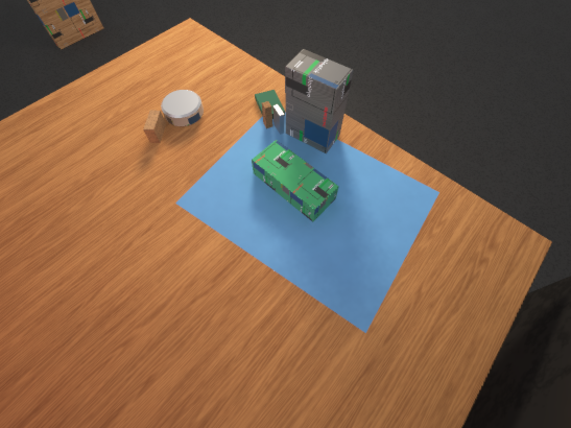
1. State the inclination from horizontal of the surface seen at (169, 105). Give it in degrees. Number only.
1
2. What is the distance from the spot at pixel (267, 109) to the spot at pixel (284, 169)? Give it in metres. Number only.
0.15
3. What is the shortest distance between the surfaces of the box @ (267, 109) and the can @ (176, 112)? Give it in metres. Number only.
0.14
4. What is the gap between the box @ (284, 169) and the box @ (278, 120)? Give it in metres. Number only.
0.05
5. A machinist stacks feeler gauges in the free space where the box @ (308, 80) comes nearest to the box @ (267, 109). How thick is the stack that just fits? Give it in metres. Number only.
0.03
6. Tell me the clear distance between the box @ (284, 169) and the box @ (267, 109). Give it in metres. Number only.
0.07
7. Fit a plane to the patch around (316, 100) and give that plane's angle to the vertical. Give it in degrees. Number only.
0
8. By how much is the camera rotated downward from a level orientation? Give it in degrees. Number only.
63
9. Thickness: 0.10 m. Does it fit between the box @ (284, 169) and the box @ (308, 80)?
No.
